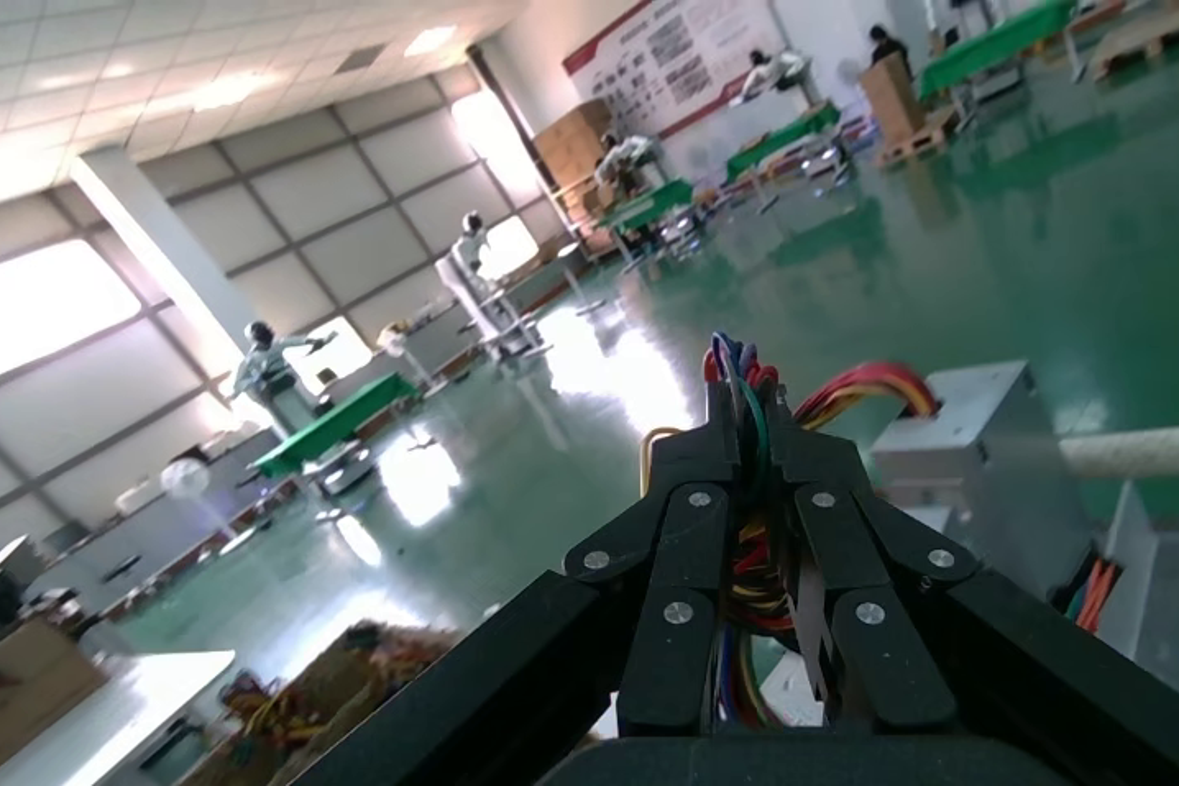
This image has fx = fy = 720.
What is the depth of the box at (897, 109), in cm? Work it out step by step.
Real span ≈ 73.8 cm
Opposite edges: (877, 64), (910, 137)
Apparent span = sqrt((910 - 877)^2 + (137 - 64)^2) = 80 px
Distance from the camera = focal length * real span / apparent span = 720 * 73.8 / 80 = 664.2 cm
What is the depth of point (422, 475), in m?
5.342
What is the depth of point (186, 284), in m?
6.541
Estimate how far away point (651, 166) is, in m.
9.503
